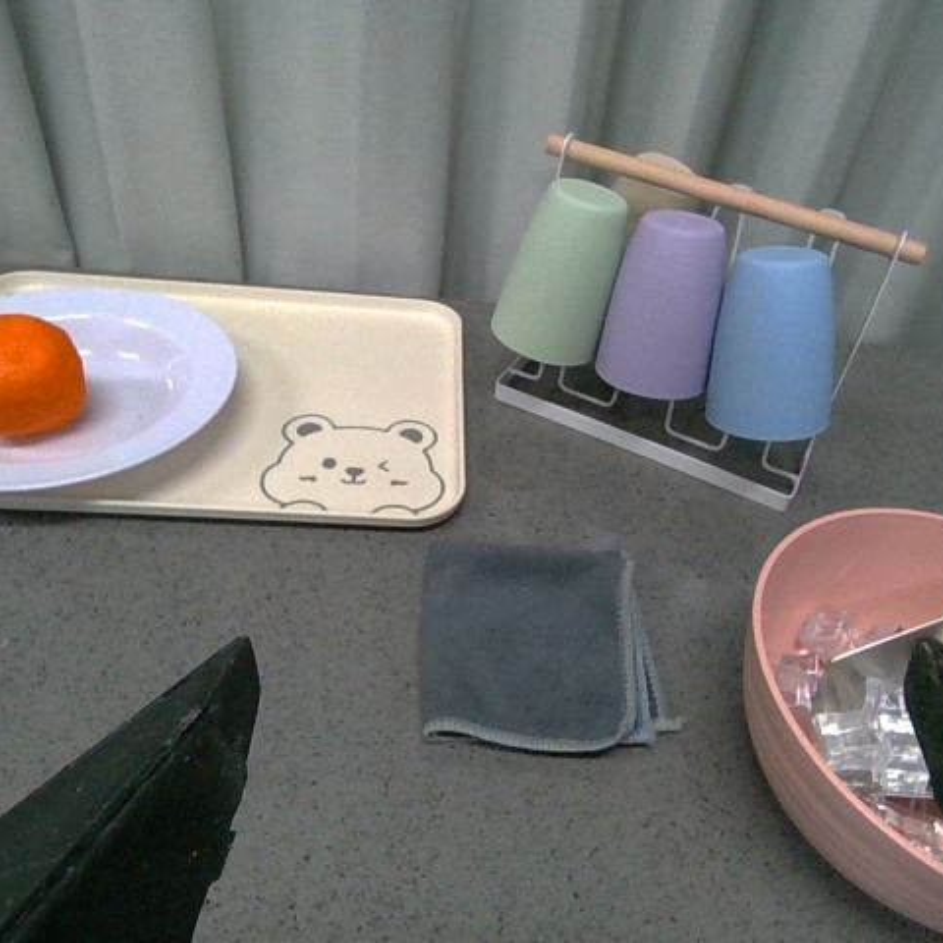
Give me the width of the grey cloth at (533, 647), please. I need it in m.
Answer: Around 0.124 meters
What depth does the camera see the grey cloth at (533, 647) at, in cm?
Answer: Around 41.0 centimeters
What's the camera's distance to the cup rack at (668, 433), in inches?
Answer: Around 22.7 inches
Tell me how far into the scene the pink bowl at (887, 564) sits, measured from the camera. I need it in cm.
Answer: Around 40.2 centimeters
